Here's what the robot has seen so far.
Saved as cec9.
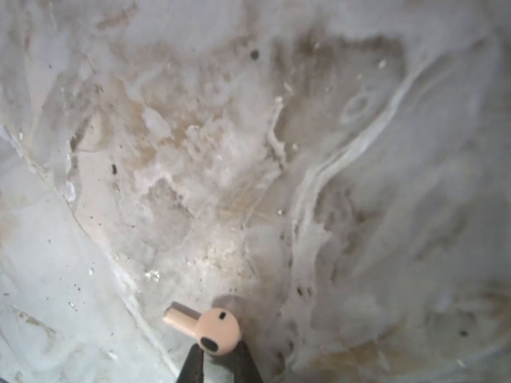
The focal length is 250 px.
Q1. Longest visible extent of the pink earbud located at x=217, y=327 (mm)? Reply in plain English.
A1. Looks like 28 mm.

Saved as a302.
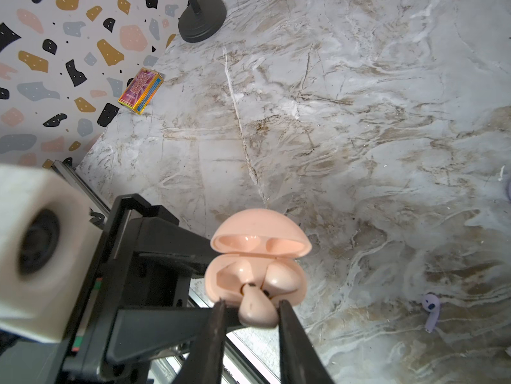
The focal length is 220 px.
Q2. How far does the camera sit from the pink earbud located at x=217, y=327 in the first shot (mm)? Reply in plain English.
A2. 91 mm.

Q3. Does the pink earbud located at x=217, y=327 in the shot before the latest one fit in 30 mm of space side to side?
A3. Yes.

